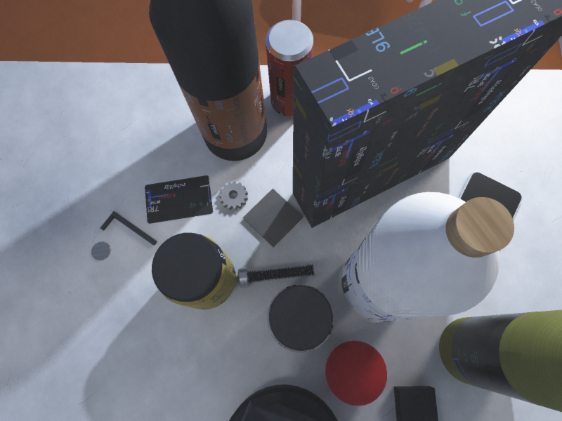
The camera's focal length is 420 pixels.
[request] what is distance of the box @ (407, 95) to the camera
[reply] 0.29 meters
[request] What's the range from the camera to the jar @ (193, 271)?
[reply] 0.42 meters
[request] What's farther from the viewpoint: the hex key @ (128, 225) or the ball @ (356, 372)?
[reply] the hex key
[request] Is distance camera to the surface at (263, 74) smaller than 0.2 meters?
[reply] no
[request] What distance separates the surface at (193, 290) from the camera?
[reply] 0.42 meters
